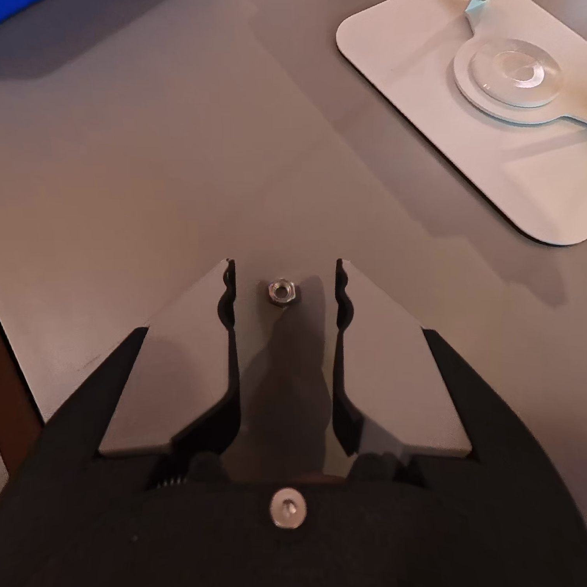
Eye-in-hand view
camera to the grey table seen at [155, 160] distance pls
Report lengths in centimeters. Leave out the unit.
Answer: 19.3
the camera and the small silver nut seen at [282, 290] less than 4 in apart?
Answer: no
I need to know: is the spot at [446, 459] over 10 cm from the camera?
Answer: no
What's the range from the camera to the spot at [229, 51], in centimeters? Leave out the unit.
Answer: 22.7
